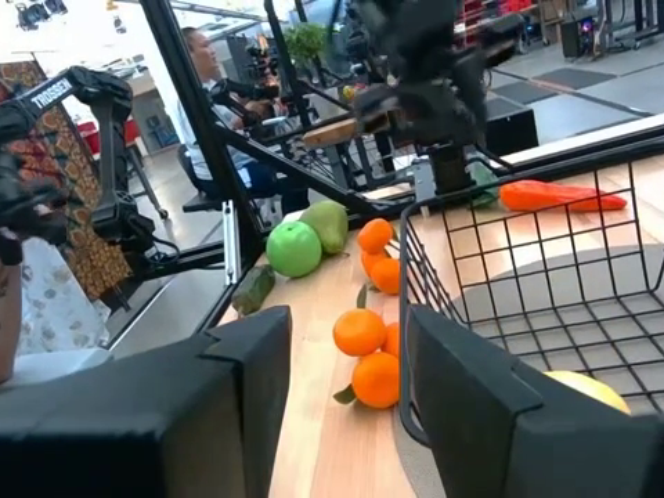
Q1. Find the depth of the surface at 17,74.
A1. Estimated at 2379 millimeters.

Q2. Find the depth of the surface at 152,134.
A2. Estimated at 4175 millimeters.

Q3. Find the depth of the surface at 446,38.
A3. Estimated at 429 millimeters.

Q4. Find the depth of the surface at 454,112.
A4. Estimated at 449 millimeters.

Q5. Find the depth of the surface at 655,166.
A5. Estimated at 611 millimeters.

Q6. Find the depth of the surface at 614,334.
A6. Estimated at 360 millimeters.

